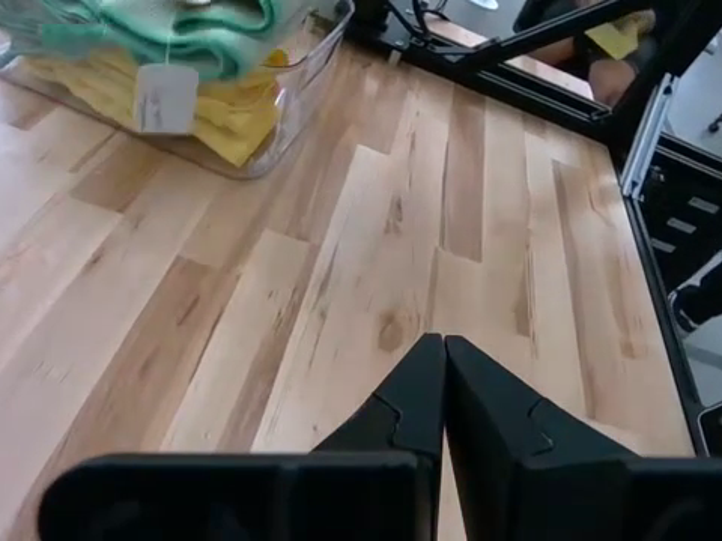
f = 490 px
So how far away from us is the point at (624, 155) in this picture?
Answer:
About 23.7 in.
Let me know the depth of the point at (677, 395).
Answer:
About 14.9 in.
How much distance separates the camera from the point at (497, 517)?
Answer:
About 2.6 in.
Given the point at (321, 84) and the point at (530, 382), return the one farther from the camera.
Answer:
The point at (321, 84).
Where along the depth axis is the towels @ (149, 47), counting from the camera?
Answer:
About 13.1 in.
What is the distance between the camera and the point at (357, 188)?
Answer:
About 17.1 in.
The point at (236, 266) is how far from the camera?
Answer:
About 13.7 in.
